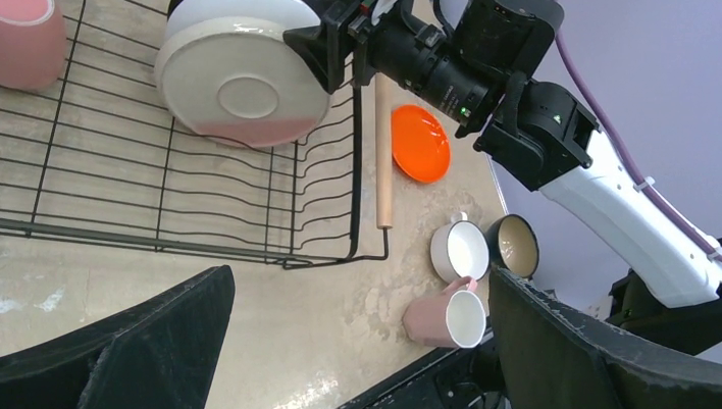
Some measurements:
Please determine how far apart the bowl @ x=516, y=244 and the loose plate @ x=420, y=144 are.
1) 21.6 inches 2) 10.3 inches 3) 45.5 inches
2) 10.3 inches
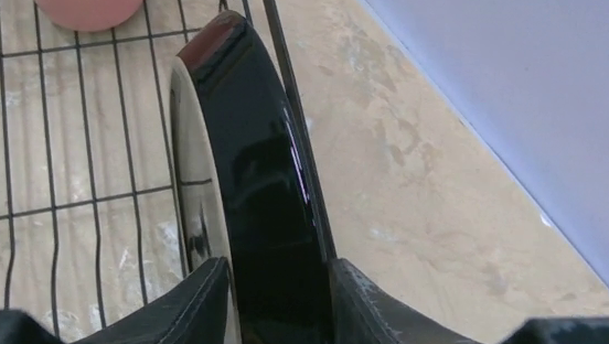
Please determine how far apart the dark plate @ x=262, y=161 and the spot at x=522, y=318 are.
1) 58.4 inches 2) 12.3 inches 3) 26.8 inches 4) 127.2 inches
2) 12.3 inches
